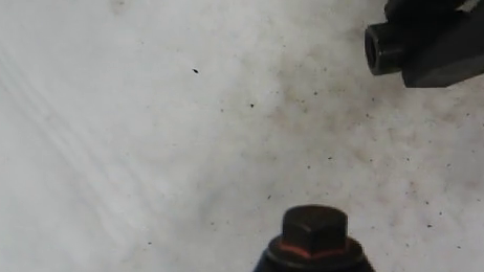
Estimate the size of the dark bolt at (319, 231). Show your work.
True size ≈ 1.3 cm
Edge pixels: (282, 231), (346, 231)
Size in pixels = 346 − 282 = 64 px
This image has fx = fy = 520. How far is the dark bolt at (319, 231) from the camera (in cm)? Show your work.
Depth = focal length × true size ÷ size in pixels = 520 × 1.3 ÷ 64 = 10.6 cm
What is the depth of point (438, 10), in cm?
17.4
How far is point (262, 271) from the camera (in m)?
0.102
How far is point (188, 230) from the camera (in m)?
0.246
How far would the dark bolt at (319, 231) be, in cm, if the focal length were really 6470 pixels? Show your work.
Depth = focal length × true size ÷ size in pixels = 6470 × 1.3 ÷ 64 = 131.4 cm
